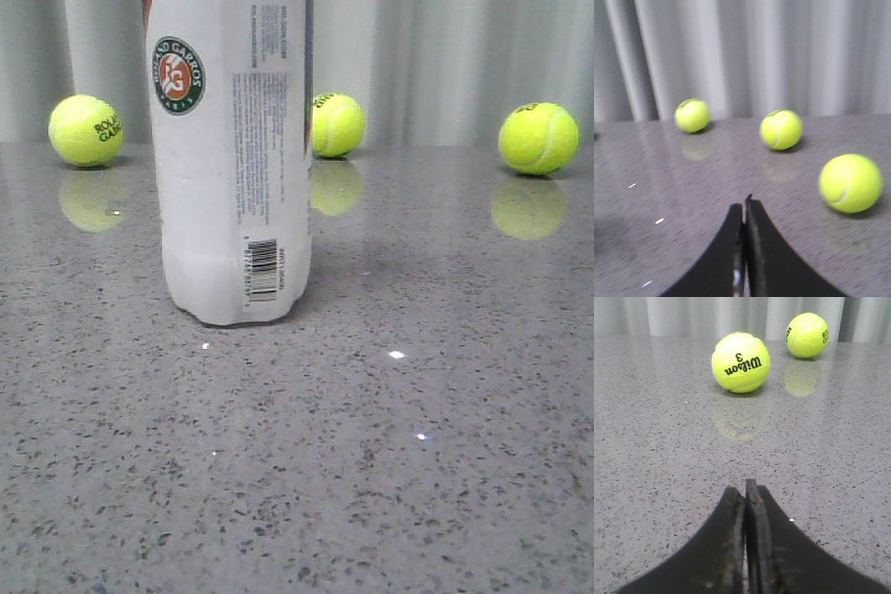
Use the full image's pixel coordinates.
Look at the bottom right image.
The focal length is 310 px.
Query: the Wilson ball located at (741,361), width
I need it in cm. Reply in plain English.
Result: The real-world width of the Wilson ball located at (741,361) is close to 6.5 centimeters.
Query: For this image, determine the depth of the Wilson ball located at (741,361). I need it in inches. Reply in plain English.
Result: The distance from the camera to the Wilson ball located at (741,361) is 12.9 inches.
